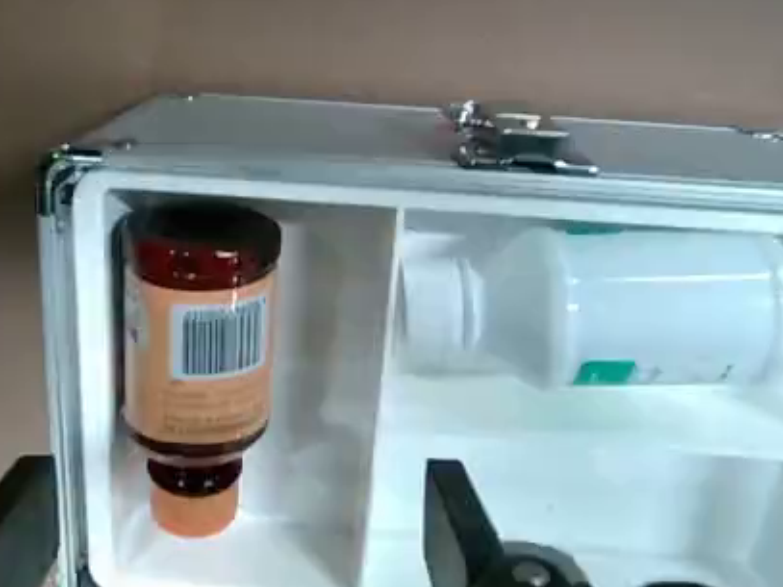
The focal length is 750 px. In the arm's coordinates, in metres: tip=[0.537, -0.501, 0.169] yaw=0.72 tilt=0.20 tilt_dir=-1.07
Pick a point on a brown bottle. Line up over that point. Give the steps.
Brown bottle: at (210, 343)
Spot straight below the gripper: (266, 358)
Error right in the image ≈ -0.013 m
Error up in the image ≈ 0.008 m
Image right, in the arm's axes = (cos(yaw), sin(yaw)) = (cos(0.72), sin(0.72)) = (0.752, 0.659)
Image up, in the arm's axes = (-sin(yaw), cos(yaw)) = (-0.659, 0.752)
Move = error right × image right + error up × image up = -0.013 × (0.752, 0.659) + 0.008 × (-0.659, 0.752) = (-0.015, -0.003) m
Goal = tip + move = (0.537, -0.501) + (-0.015, -0.003) = (0.522, -0.504) m
Length of the move = √((-0.015)² + (-0.003)²) = 0.015 m
Lined up already (within 0.02 m)? 0.015 < 0.02, so yes
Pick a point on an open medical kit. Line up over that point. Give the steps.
Open medical kit: at (299, 131)
Spot straight below the gripper: (266, 358)
Error right in the image ≈ 0.008 m
Error up in the image ≈ 0.056 m
Image right, in the arm's axes = (cos(yaw), sin(yaw)) = (cos(0.72), sin(0.72)) = (0.752, 0.659)
Image up, in the arm's axes = (-sin(yaw), cos(yaw)) = (-0.659, 0.752)
Move = error right × image right + error up × image up = 0.008 × (0.752, 0.659) + 0.056 × (-0.659, 0.752) = (-0.031, 0.047) m
Goal = tip + move = (0.537, -0.501) + (-0.031, 0.047) = (0.506, -0.454) m
Length of the move = √((-0.031)² + 0.047²) = 0.056 m
Lined up already (within 0.02 m)? 0.056 ≥ 0.02, so no
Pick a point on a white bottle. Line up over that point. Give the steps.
White bottle: at (668, 314)
Spot straight below the gripper: (266, 358)
Error right in the image ≈ 0.105 m
Error up in the image ≈ 0.017 m
Image right, in the arm's axes = (cos(yaw), sin(yaw)) = (cos(0.72), sin(0.72)) = (0.752, 0.659)
Image up, in the arm's axes = (-sin(yaw), cos(yaw)) = (-0.659, 0.752)
Move = error right × image right + error up × image up = 0.105 × (0.752, 0.659) + 0.017 × (-0.659, 0.752) = (0.068, 0.082) m
Goal = tip + move = (0.537, -0.501) + (0.068, 0.082) = (0.605, -0.419) m
Length of the move = √(0.068² + 0.082²) = 0.107 m
Lined up already (within 0.02 m)? 0.107 ≥ 0.02, so no
